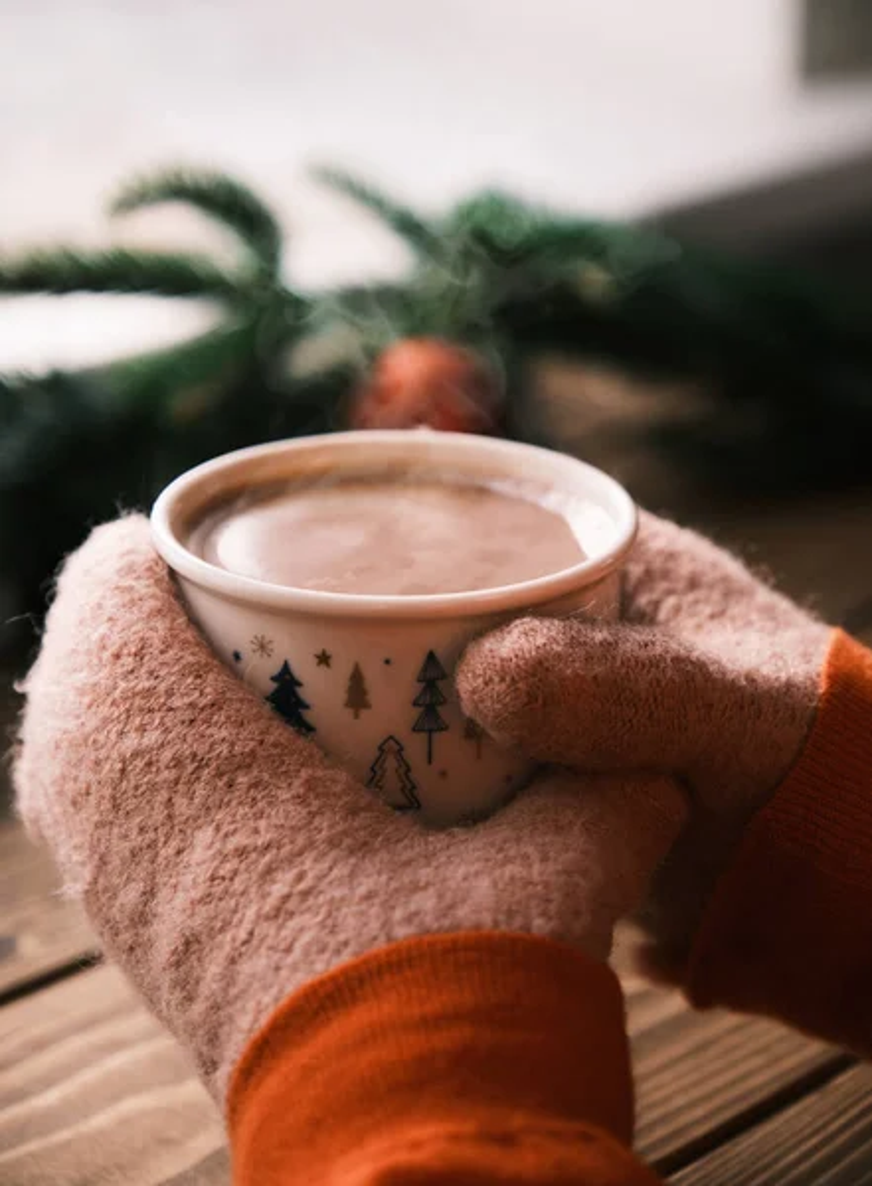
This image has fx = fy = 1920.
Question: Does the width of the white ceramic mug exceed 12 cm?
Answer: no

Question: how far between the white ceramic mug at x=390, y=641 and the orange ornament at x=428, y=390
Give it in centimetres.
Answer: 31.5 cm

Question: length the hot chocolate please
Give it in centimetres.
Answer: 8.5 cm

Question: Can you estimate how far the hot chocolate at x=390, y=536 is from the pink knitted mitten at x=271, y=821, in centimetres?
Answer: 7.8 cm

Question: I want the one farther from the camera, the hot chocolate or the orange ornament.
Answer: the orange ornament

